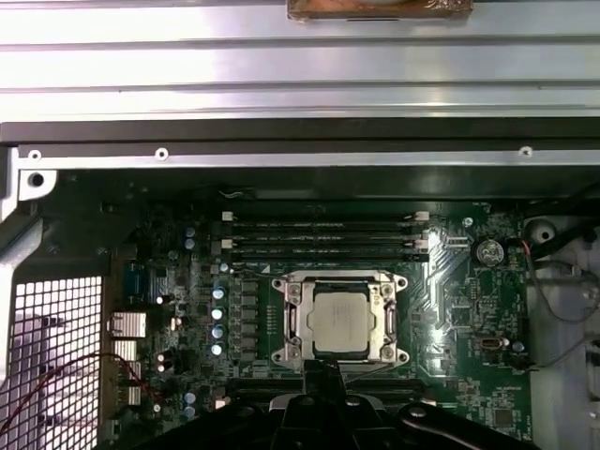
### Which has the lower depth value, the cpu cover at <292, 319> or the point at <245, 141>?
the point at <245, 141>

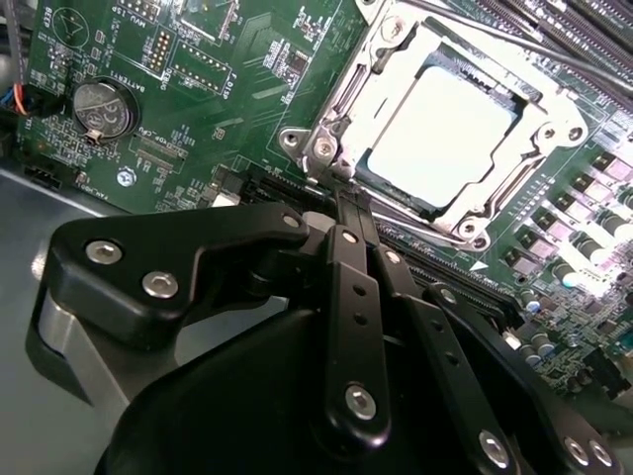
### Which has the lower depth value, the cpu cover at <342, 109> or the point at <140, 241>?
the point at <140, 241>

